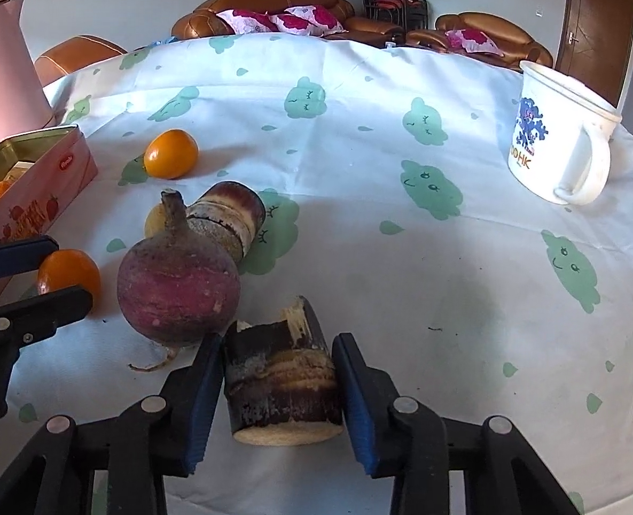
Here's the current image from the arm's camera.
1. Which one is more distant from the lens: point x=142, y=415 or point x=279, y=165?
Point x=279, y=165.
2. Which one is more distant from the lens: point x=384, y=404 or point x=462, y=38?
Point x=462, y=38.
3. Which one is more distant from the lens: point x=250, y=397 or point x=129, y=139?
Point x=129, y=139.
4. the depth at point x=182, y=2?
193.1 cm.
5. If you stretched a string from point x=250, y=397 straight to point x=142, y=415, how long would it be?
3.3 cm.
